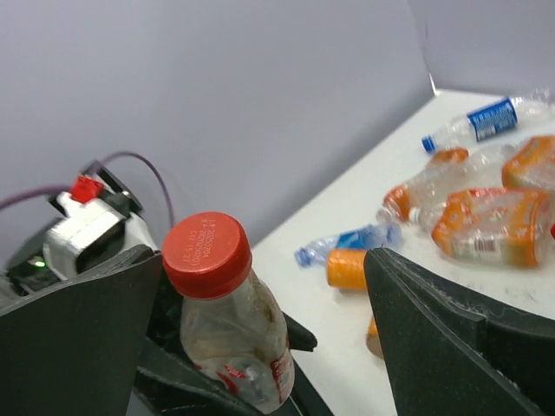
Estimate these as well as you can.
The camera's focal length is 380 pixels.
Query: Name the horizontal side of the red-capped bottle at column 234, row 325, as seen in the picture, where the gripper is. Answer in JSON.
Result: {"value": "right"}
Query: Judging by the picture, is the red cap at column 205, row 249 right of the gripper or left of it? Answer in JSON.
Result: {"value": "left"}
Query: To reach the red-capped bottle in this image, which way should the red cap at column 205, row 249 go vertically? Answer in JSON.
Result: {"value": "down"}
